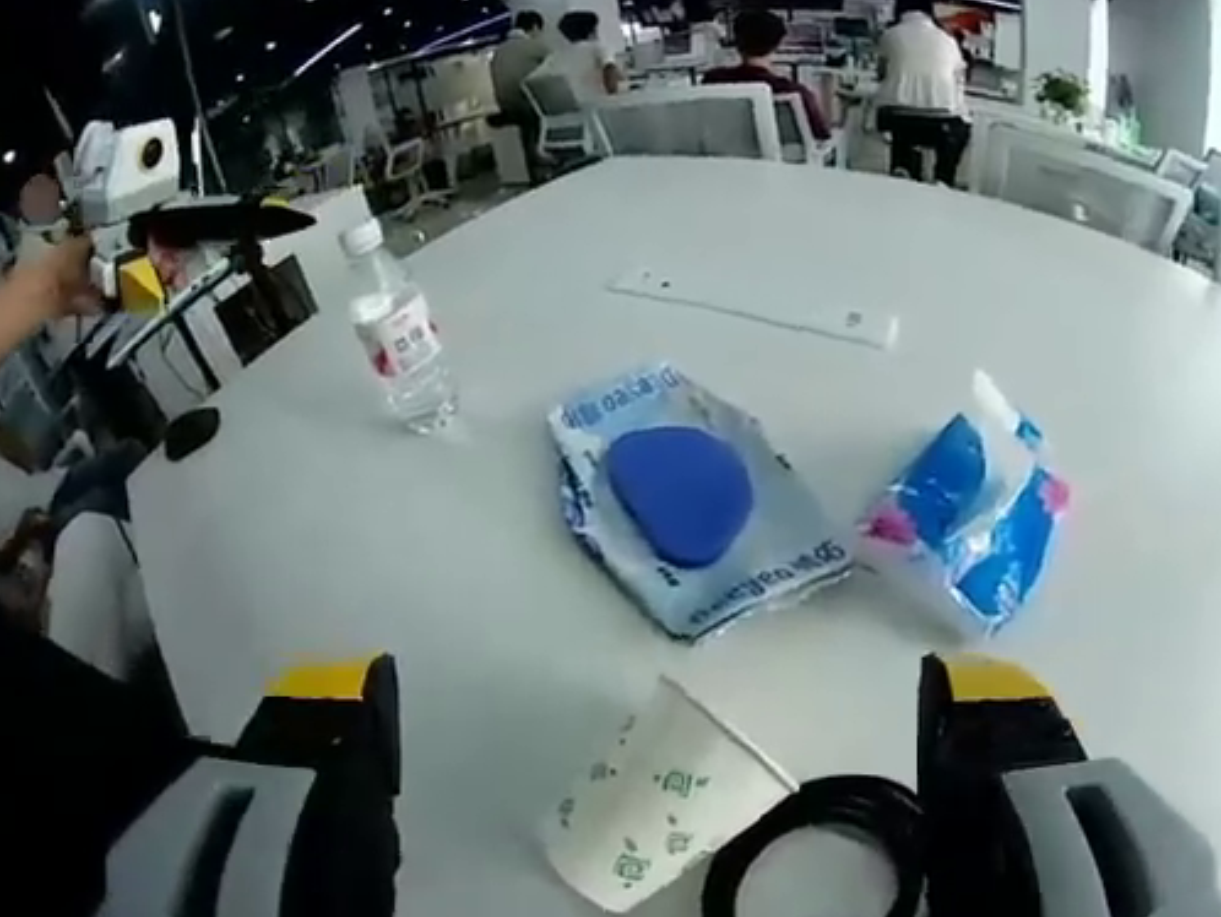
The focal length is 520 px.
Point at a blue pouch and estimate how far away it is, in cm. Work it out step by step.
Position in the image: (690, 503)
Edges: (634, 522), (736, 454)
Apparent size = √((736 − 634)² + (522 − 454)²) = 123 px
True size ≈ 7.7 cm
Depth = focal length × true size / apparent size = 520 × 7.7 / 123 = 32.6 cm
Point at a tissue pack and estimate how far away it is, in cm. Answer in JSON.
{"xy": [967, 525], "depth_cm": 21.5}
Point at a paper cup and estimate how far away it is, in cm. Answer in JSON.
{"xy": [648, 798], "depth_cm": 14.0}
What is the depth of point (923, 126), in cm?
187.0
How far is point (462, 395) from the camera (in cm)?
44.6
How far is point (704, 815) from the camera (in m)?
0.14
